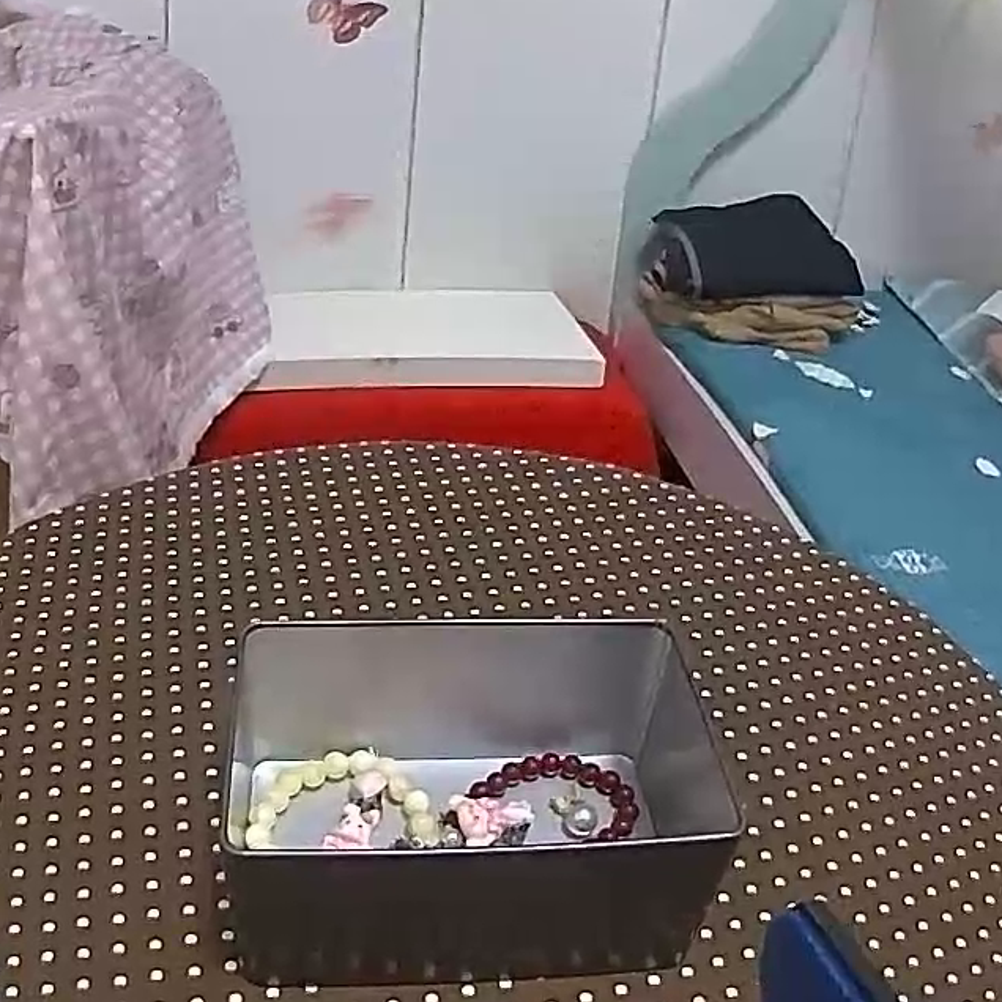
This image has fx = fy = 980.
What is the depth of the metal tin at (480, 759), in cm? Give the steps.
Actual span ≈ 11.5 cm
Edge pixels: (480, 623), (482, 979)
Span in the image = √((482 - 480)² + (979 - 623)²) = 356 px
Distance = focal length × actual span / span in the image = 980 × 11.5 / 356 = 31.7 cm
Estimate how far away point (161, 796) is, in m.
0.349
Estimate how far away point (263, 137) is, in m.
1.433
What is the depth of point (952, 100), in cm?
137.2
